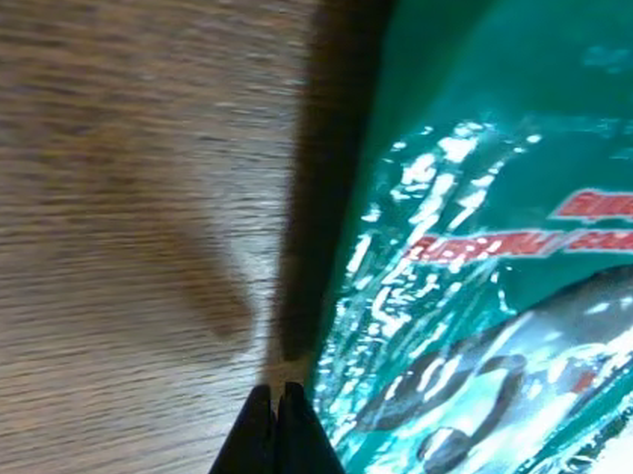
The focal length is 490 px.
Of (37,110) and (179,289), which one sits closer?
(37,110)

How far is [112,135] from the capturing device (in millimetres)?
66

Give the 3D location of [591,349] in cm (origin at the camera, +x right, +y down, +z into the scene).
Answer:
(7.5, 3.1, 13.9)

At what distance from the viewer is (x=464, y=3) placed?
7.3cm

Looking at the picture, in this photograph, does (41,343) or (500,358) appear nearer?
(41,343)

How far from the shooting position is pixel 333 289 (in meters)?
0.10

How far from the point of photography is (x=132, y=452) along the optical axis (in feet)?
0.35

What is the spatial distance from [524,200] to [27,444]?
0.358 feet

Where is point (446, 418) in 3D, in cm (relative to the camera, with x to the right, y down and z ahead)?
(3.4, 4.8, 13.1)

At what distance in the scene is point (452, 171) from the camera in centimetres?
8.9

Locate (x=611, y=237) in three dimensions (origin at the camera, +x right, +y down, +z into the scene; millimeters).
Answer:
(67, 0, 116)

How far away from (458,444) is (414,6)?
0.382ft

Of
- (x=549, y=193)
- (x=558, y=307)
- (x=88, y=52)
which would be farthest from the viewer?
(x=558, y=307)

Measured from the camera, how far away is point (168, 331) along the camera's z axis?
9.0cm

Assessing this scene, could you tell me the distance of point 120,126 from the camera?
66 millimetres

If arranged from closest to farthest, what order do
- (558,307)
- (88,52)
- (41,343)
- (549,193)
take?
(88,52) → (41,343) → (549,193) → (558,307)

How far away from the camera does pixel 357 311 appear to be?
3.94 inches

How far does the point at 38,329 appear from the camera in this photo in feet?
0.26

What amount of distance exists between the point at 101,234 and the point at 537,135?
0.253 feet

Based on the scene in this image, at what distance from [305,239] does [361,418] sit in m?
0.05

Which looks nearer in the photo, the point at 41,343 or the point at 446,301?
the point at 41,343

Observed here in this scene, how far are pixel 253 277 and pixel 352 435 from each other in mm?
54
